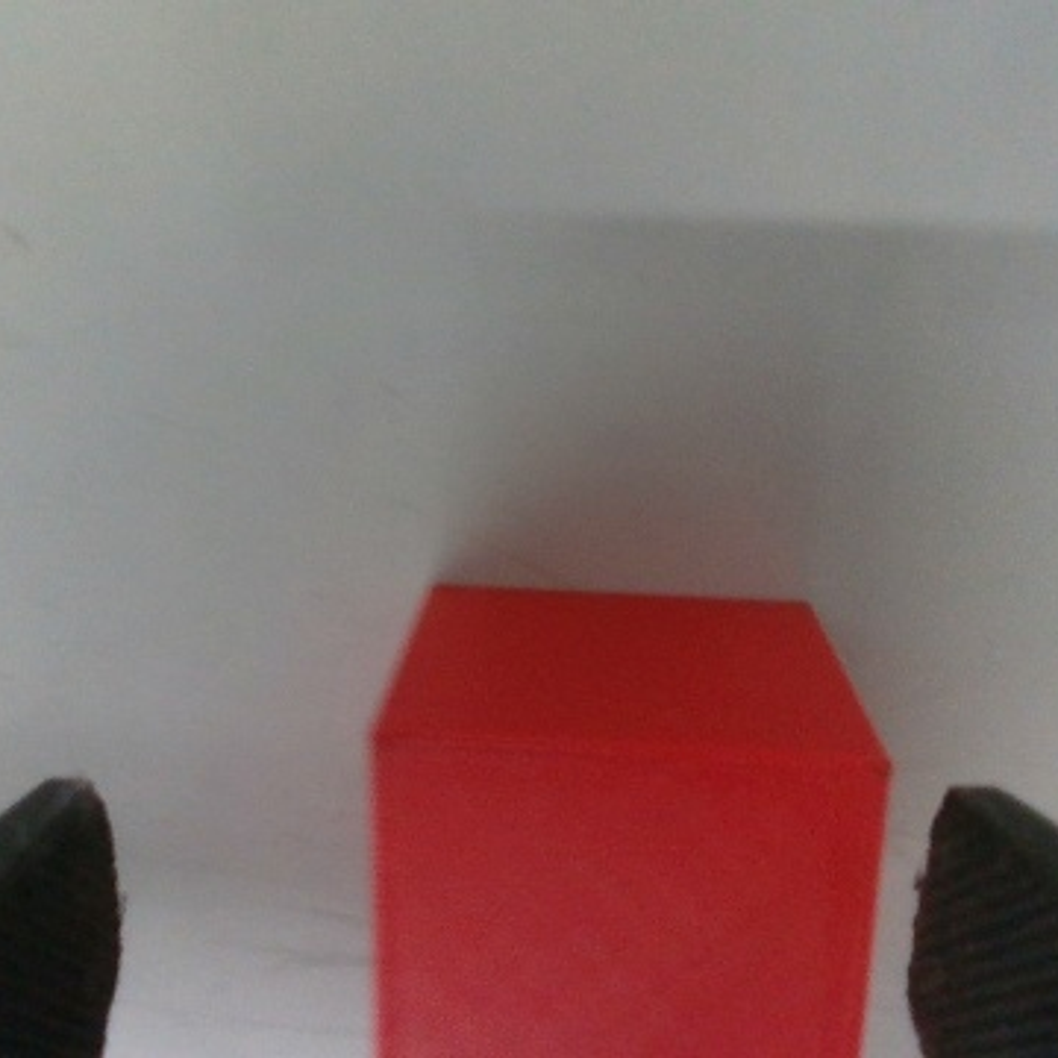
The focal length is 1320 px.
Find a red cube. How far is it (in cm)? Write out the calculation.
Position in the image: (633, 768)
Opposite edges: (374, 822), (883, 822)
Apparent size = 883 − 374 = 509 px
Actual size ≈ 5.1 cm
Depth = focal length × actual size ÷ apparent size = 1320 × 5.1 ÷ 509 = 13.2 cm
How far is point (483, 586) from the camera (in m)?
0.172
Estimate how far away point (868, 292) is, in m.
0.159
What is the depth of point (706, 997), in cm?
13.7
